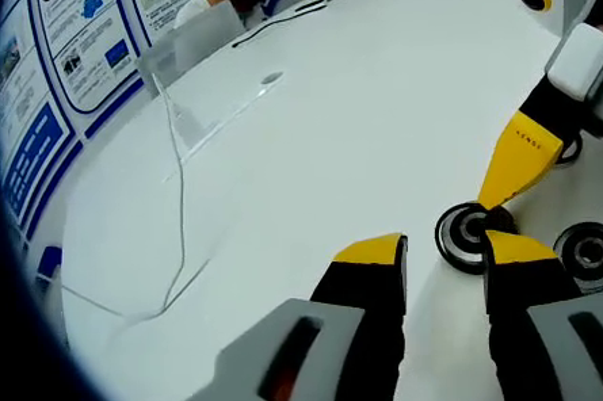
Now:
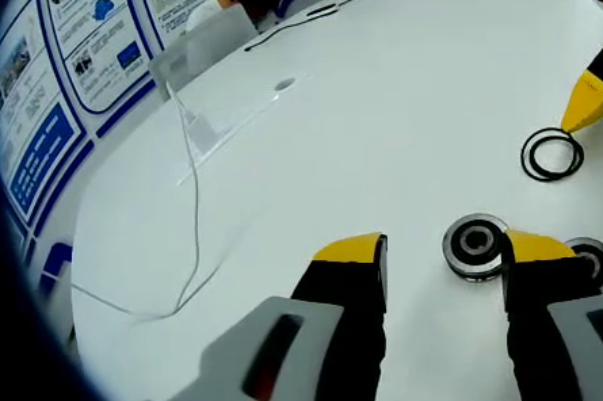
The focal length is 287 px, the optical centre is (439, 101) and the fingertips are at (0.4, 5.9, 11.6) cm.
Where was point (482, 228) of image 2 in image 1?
[482, 215]
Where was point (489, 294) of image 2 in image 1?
[477, 290]
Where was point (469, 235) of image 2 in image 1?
[469, 222]
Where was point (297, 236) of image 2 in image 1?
[285, 233]
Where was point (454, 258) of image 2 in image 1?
[454, 245]
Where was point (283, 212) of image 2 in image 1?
[271, 207]
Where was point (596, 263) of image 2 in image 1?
out of view
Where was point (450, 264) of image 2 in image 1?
[448, 254]
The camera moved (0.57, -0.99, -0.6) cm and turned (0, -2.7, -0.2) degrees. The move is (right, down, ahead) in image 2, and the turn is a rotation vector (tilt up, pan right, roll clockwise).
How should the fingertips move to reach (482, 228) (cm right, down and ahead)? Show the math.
Same point in image 1: (482, 215)
Lens distortion: too large to triangulate
Depth by eye ≈ 16.1 cm
Right of the camera ≈ 2.6 cm
Down from the camera ≈ 7.7 cm
From the fingertips = (right, down, depth) − fingertips = (2.6, 7.7, 16.1) − (0.4, 5.9, 11.6) = (2.2, 1.8, 4.5) cm
Would the fingertips close on that exact spot? no
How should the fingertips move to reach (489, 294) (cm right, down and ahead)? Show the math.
Same point in image 1: (477, 290)
Lens distortion: too large to triangulate
Depth by eye ≈ 14.0 cm
Right of the camera ≈ 3.0 cm
Down from the camera ≈ 11.4 cm
From the fingertips = (right, down, depth) − fingertips = (3.0, 11.4, 14.0) − (0.4, 5.9, 11.6) = (2.6, 5.5, 2.4) cm
Would the fingertips close on that exact spot? no
